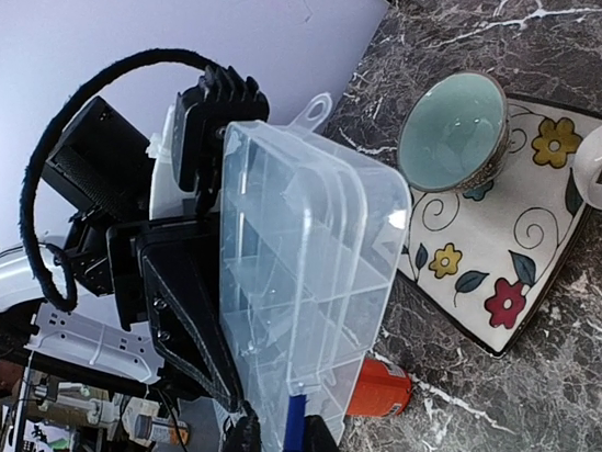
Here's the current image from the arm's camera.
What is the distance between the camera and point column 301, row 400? The depth is 8.5 centimetres.
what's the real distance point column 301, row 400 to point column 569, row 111 31.4 centimetres or so.
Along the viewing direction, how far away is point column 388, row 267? Somewhere near 8.2 centimetres.
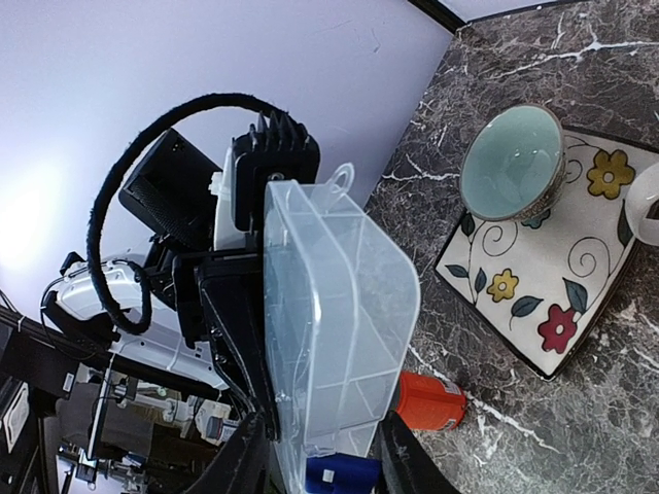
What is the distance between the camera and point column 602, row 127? The depth is 25.4 centimetres.
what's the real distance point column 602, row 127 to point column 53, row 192 86.6 centimetres or so.
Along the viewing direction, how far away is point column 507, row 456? Somewhere near 23.7 centimetres.
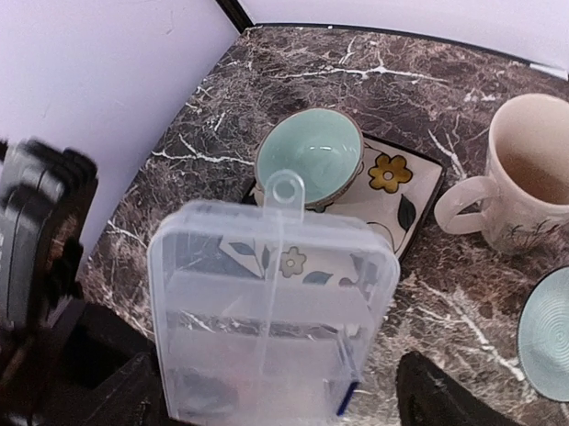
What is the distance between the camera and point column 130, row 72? The depth is 51.7 centimetres.
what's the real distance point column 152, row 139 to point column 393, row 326 56.7 centimetres or so.
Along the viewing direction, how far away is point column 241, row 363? Somewhere near 8.6 centimetres.
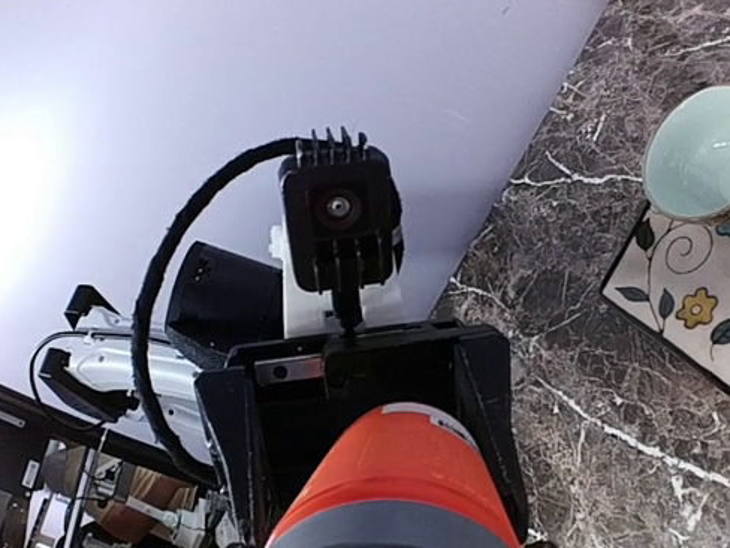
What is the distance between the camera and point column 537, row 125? The depth is 71.8 centimetres.
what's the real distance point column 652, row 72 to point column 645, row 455 41.7 centimetres or so.
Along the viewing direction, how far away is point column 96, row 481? Somewhere near 87.1 centimetres.
